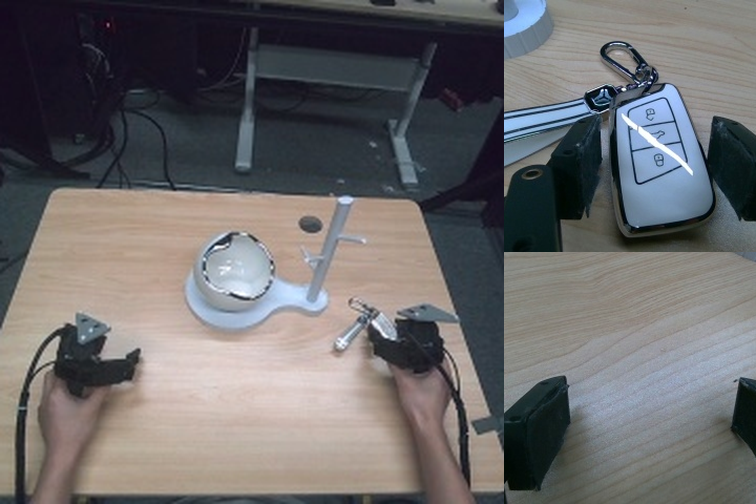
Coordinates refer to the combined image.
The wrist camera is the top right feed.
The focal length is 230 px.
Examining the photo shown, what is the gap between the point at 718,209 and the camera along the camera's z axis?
101mm

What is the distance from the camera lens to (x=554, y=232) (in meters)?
0.047

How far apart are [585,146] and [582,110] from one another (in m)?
0.048

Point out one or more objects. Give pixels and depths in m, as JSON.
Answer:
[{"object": "white car key fob", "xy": [659, 168], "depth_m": 0.091}, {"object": "chrome carabiner", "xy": [622, 60], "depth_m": 0.148}]

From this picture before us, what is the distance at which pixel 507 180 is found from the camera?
107mm

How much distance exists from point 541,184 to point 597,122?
0.040 m

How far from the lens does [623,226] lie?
0.085 m

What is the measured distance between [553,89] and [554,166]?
7.8 cm

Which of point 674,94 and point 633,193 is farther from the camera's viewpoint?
point 674,94

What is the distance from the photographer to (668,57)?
14.9 centimetres

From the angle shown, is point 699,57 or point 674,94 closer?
point 674,94

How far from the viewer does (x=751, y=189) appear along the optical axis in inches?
2.65

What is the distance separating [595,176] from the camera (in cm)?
9.0

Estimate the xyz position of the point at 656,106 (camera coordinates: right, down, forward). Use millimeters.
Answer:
(13, -9, 106)

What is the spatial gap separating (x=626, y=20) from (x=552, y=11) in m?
0.056

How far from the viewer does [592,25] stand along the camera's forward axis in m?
0.165

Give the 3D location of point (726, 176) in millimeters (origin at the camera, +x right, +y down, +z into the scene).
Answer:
(35, 18, 80)

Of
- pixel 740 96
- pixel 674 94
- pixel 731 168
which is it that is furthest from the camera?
pixel 740 96
